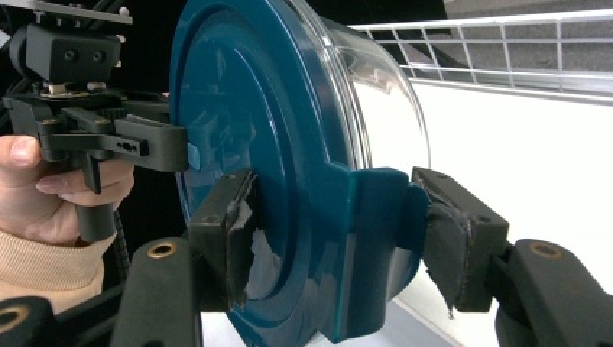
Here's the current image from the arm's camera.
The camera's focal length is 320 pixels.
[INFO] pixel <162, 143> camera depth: 160 millimeters
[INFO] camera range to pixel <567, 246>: 293 millimeters
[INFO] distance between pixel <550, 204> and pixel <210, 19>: 361 millimeters
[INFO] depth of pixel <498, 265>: 65 millimeters
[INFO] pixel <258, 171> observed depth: 96 millimeters
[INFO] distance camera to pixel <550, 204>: 319 millimeters
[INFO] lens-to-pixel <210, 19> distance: 118 millimeters
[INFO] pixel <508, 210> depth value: 337 millimeters
